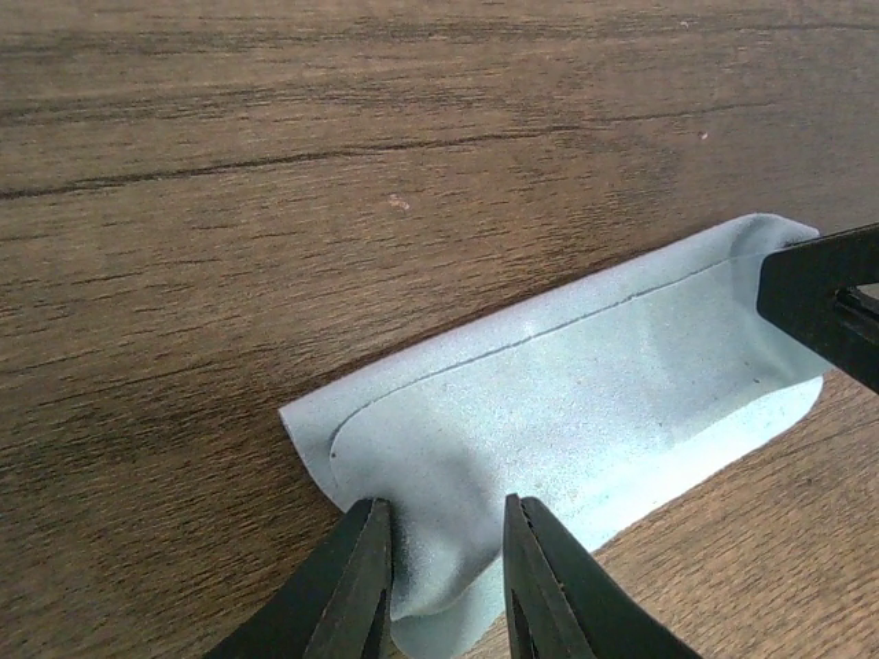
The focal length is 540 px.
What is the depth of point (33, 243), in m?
0.081
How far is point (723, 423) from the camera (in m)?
0.128
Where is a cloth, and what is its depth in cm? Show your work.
Location: (602, 394)
Edge pixels: (535, 297), (643, 514)
Size in the image = √((643 − 535)² + (514 − 297)²) = 242 px
Actual size ≈ 5.5 cm
Distance = focal length × actual size / size in the image = 540 × 5.5 / 242 = 12.3 cm
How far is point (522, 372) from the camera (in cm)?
10.9
